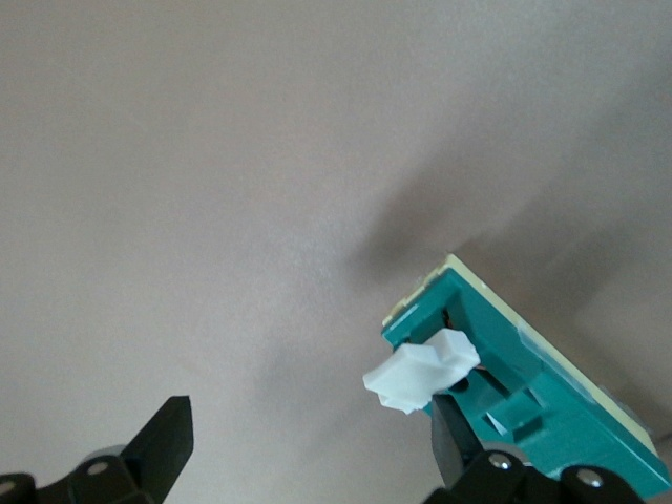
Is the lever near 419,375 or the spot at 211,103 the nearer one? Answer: The lever near 419,375, by the look of it.
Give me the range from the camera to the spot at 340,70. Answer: 7.0 in, roughly.
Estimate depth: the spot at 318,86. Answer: The depth is 7.2 in.
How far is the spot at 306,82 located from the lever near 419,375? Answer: roughly 5.3 in
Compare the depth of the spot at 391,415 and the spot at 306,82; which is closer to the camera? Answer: The spot at 306,82, by the look of it.
